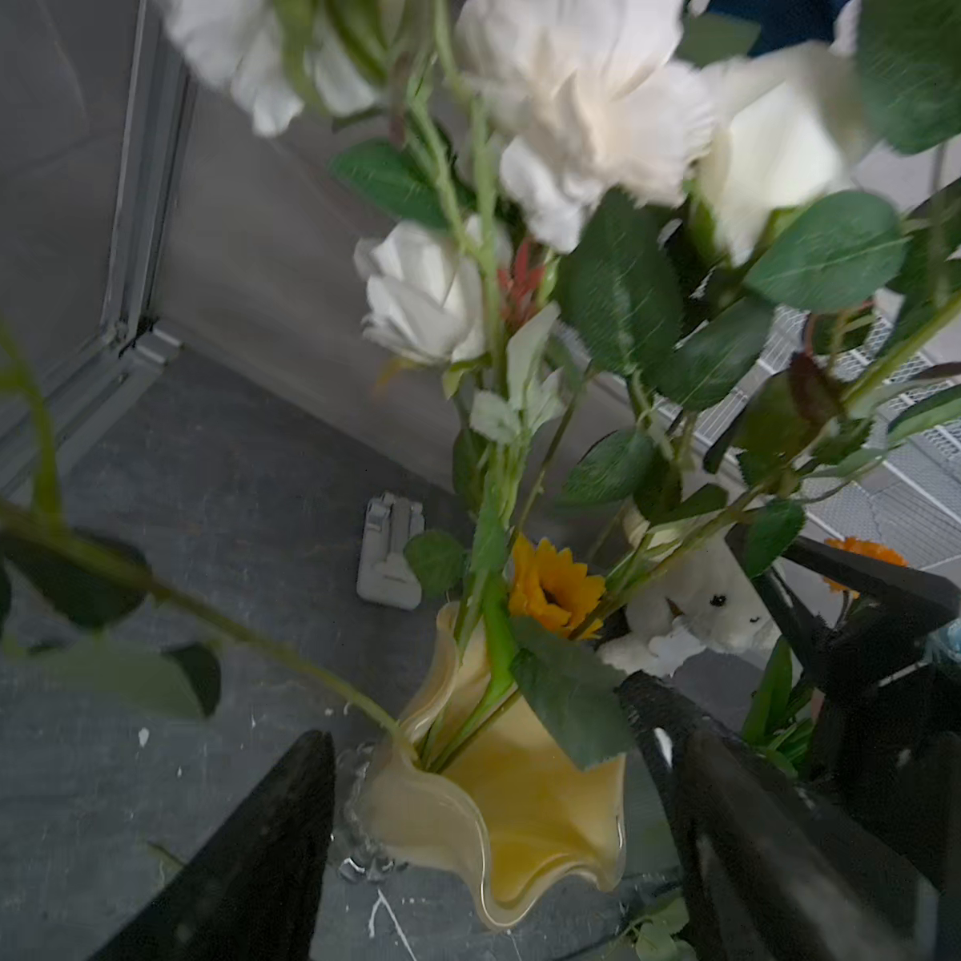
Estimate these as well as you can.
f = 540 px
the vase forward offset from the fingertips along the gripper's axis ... 12.2 centimetres
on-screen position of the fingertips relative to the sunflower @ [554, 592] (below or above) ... Below
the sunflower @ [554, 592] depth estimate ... 29.2 centimetres
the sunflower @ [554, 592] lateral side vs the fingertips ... Right
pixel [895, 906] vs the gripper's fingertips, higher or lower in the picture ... Lower
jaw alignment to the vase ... Right 0.5 centimetres and down 22.1 centimetres
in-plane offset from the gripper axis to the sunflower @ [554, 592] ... Right 2.8 centimetres and down 10.4 centimetres
